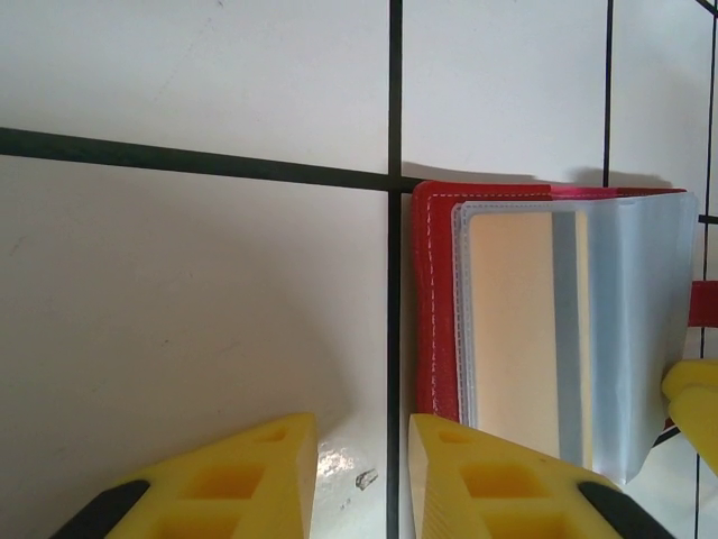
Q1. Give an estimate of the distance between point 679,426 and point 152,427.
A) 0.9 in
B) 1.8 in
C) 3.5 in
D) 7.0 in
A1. D

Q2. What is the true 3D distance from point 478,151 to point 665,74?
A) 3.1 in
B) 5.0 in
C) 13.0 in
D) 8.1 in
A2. B

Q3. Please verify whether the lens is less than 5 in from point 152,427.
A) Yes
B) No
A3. A

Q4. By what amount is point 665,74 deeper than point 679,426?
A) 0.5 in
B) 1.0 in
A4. B

